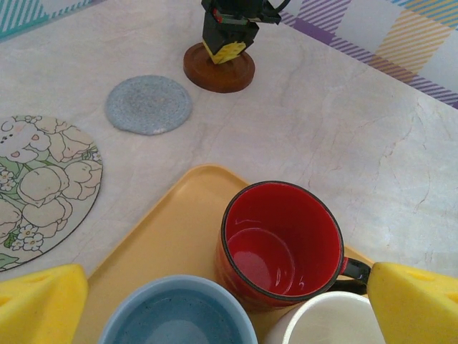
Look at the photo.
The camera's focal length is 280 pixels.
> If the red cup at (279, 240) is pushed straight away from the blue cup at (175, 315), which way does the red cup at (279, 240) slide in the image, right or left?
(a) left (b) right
b
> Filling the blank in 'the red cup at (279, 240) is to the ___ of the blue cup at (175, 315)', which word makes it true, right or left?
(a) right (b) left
a
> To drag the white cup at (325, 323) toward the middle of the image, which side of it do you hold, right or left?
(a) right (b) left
b
